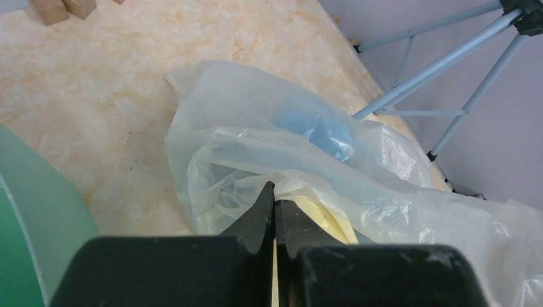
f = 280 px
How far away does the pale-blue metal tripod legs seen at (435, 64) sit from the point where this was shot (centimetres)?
approximately 38.2 centimeters

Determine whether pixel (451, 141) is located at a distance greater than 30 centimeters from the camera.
yep

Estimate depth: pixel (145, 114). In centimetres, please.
approximately 37.6 centimeters

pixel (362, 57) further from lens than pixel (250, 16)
yep

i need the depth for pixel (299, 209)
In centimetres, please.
approximately 10.5 centimeters

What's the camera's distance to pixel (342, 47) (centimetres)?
approximately 56.1 centimeters

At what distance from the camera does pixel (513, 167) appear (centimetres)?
approximately 53.4 centimeters

